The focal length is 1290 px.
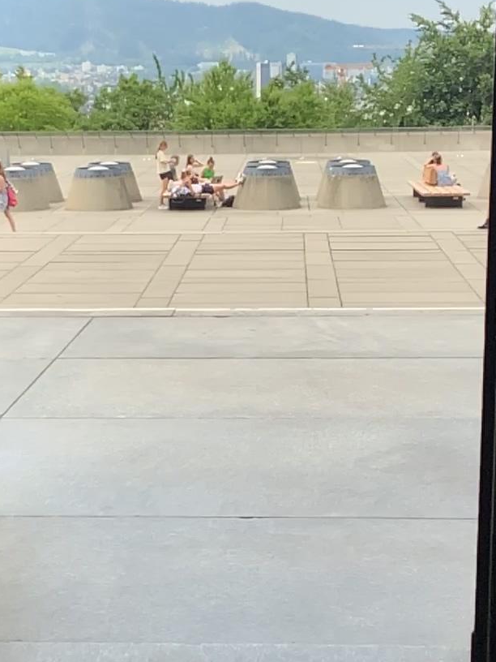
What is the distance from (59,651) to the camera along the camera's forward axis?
3.30m

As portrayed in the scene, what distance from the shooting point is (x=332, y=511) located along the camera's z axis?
4.41 m

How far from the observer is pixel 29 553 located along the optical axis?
13.1 feet

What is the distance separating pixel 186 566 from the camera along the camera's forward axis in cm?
390

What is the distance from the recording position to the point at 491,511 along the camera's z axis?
277 cm

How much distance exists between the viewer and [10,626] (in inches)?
136

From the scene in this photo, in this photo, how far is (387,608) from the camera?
3.56 metres
